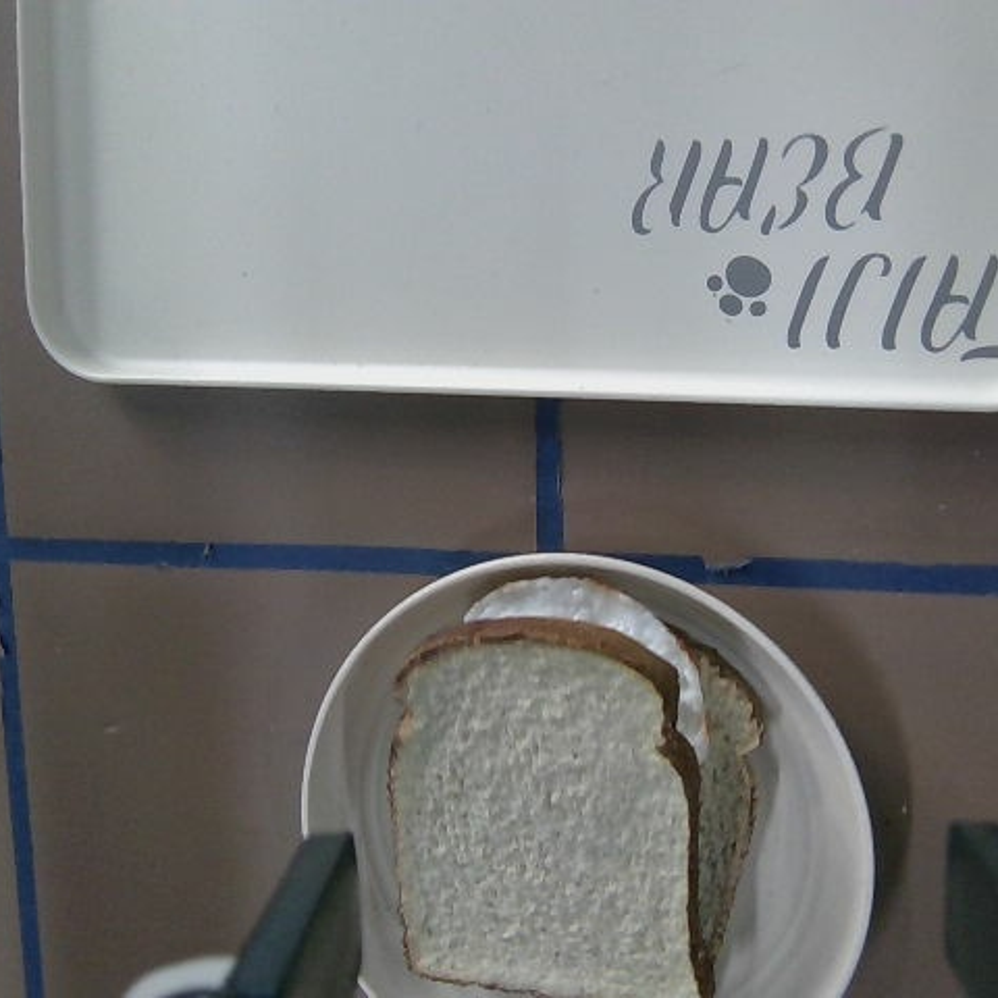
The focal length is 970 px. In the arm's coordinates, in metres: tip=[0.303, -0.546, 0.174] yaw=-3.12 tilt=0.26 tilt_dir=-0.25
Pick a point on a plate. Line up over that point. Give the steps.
Plate: pixel (807, 202)
Going straight down, the gripper lands at: (733, 653)
Offset right in the picture ≈ 0.025 m
Offset up in the picture ≈ 0.143 m
Picture right, in the arm's axes = (cos(yaw), sin(yaw)) = (cos(-3.12), sin(-3.12)) = (-1.000, -0.022)
Picture up, in the arm's axes = (-sin(yaw), cos(yaw)) = (0.022, -1.000)
Move = offset right * picture right + offset up * picture up = 0.025 * (-1.000, -0.022) + 0.143 * (0.022, -1.000) = (-0.022, -0.144) m
Target = tip + move = (0.303, -0.546) + (-0.022, -0.144) = (0.281, -0.690) m
Distance to move = sqrt((-0.022)^2 + (-0.144)^2) = 0.146 m
Lined up already (within 0.02 m)? 0.146 >= 0.02, so no
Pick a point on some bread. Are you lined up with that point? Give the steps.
Bread: pixel (543, 774)
Going straight down, the gripper lands at: (733, 653)
Offset right in the picture ≈ -0.056 m
Offset up in the picture ≈ -0.034 m
Picture right, in the arm's axes = (cos(yaw), sin(yaw)) = (cos(-3.12), sin(-3.12)) = (-1.000, -0.022)
Picture up, in the arm's axes = (-sin(yaw), cos(yaw)) = (0.022, -1.000)
Move = offset right * picture right + offset up * picture up = -0.056 * (-1.000, -0.022) + (-0.034) * (0.022, -1.000) = (0.055, 0.035) m
Target = tip + move = (0.303, -0.546) + (0.055, 0.035) = (0.358, -0.511) m
Distance to move = sqrt(0.055^2 + 0.035^2) = 0.065 m
Lined up (within 0.02 m)? 0.065 >= 0.02, so no
